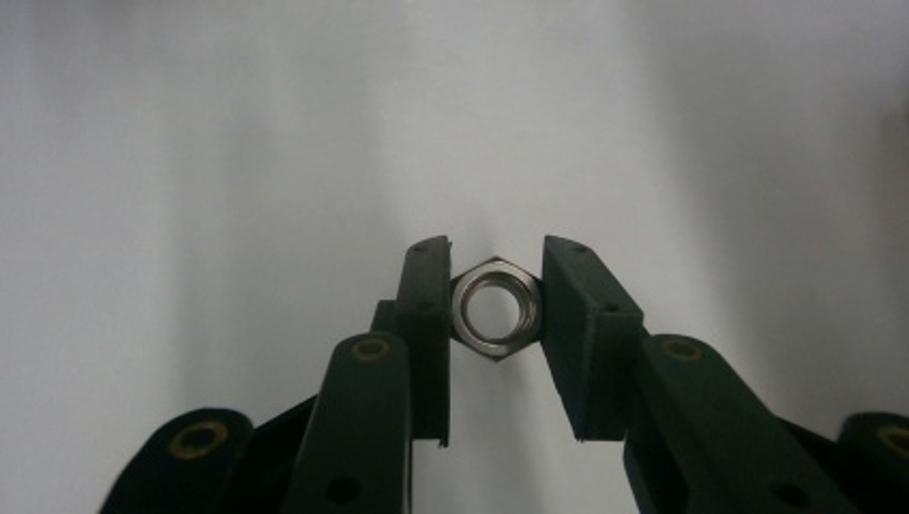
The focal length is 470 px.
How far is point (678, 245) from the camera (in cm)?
14.5
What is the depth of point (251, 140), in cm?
15.4
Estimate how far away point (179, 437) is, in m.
0.058
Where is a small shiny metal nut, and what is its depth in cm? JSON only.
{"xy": [496, 273], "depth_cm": 8.6}
